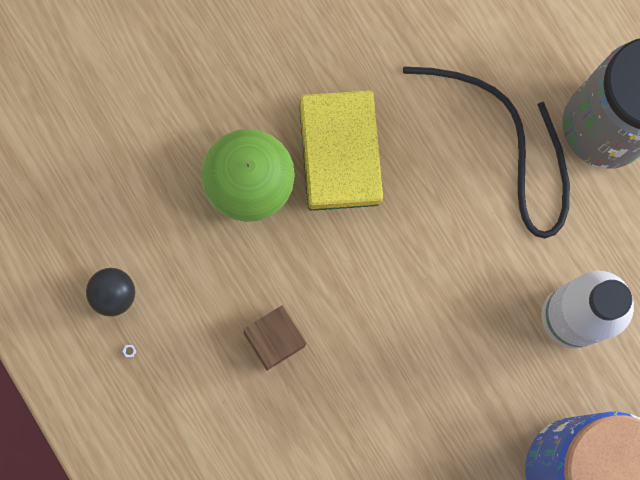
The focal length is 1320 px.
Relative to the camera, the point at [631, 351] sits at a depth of 111.6 centimetres.
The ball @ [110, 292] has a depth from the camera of 105.7 centimetres.
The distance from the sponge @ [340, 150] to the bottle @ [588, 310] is 24.5 centimetres.
